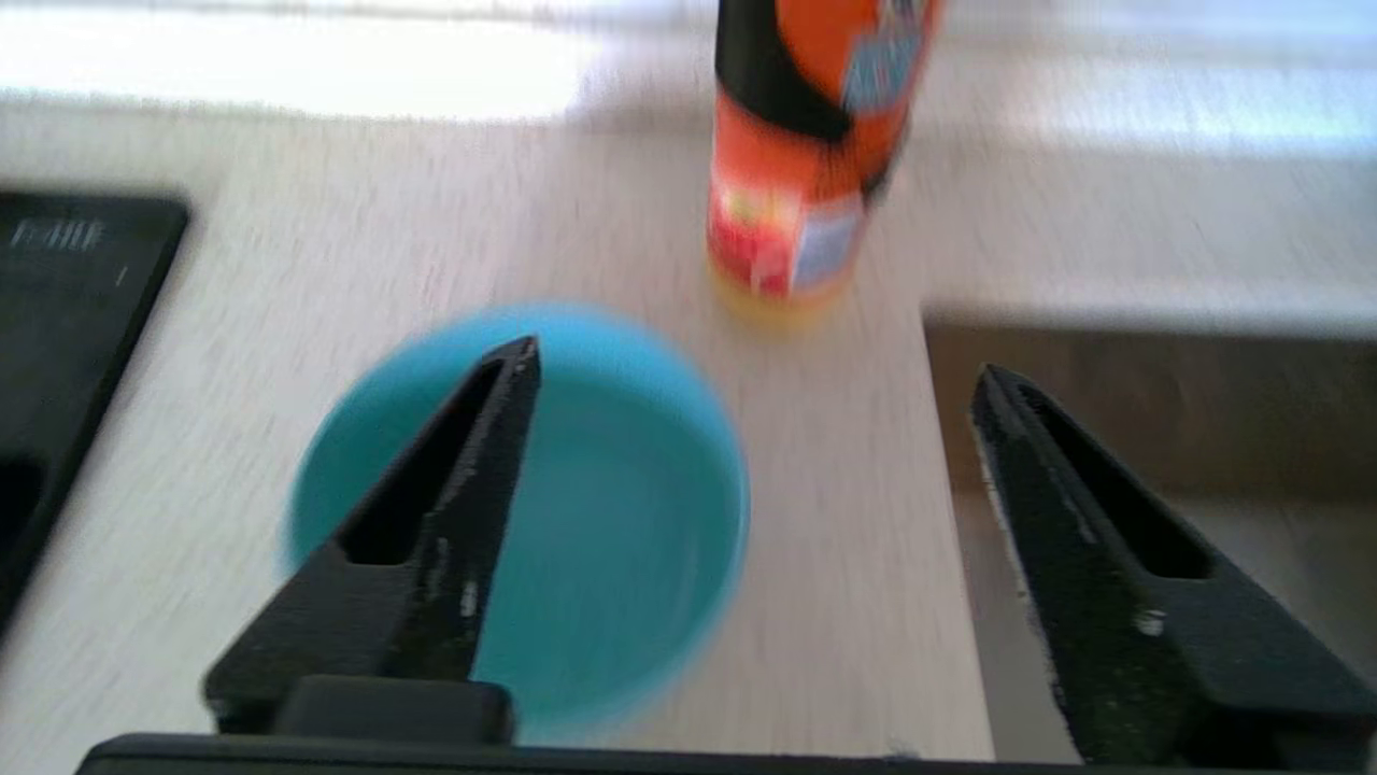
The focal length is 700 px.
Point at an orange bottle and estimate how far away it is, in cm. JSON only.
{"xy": [820, 57], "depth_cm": 16.8}
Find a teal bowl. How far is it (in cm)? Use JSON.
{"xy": [624, 550], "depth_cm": 21.6}
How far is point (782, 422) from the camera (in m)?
0.246
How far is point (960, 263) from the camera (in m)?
0.293
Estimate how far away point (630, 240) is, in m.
0.287
